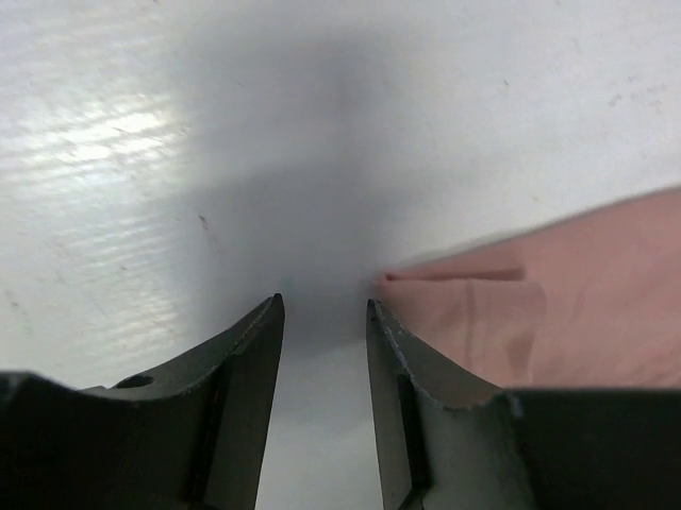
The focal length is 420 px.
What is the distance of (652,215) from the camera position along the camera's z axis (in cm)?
18.5

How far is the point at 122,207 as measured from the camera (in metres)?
0.130

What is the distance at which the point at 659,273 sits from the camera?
7.64 inches

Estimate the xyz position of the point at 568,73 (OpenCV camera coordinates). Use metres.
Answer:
(0.086, -0.069, 0.154)

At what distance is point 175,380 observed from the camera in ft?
0.243

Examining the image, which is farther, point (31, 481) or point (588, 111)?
point (588, 111)

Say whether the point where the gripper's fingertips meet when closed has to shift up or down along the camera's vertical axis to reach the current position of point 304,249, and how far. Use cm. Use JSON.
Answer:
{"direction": "up", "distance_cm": 2.1}

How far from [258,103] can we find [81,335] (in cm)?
9.7

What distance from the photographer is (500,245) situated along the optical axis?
170 millimetres

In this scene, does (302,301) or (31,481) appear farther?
(302,301)

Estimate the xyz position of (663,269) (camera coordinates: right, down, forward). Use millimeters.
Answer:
(153, 5, 194)

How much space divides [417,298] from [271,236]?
0.206 feet

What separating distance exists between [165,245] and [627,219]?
0.626 feet

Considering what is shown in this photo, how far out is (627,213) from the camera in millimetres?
181

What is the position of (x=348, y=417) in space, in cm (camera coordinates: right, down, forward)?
(0.4, 6.8, 17.6)

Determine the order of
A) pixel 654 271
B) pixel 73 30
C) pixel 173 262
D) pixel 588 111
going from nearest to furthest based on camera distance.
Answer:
1. pixel 73 30
2. pixel 173 262
3. pixel 588 111
4. pixel 654 271

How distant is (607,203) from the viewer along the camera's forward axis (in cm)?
17.7

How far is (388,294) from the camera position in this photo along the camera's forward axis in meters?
0.163

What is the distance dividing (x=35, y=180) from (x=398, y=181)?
0.378 ft

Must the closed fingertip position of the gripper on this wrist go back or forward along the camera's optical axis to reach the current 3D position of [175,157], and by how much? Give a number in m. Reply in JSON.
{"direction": "back", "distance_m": 0.019}

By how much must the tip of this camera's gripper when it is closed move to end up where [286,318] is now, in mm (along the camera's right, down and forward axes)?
(-14, 5, 6)

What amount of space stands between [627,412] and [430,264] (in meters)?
0.133

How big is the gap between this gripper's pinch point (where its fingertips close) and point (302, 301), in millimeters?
10

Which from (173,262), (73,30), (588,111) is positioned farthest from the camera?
(588,111)

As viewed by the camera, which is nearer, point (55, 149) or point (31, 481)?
point (31, 481)

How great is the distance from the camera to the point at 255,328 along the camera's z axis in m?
0.109
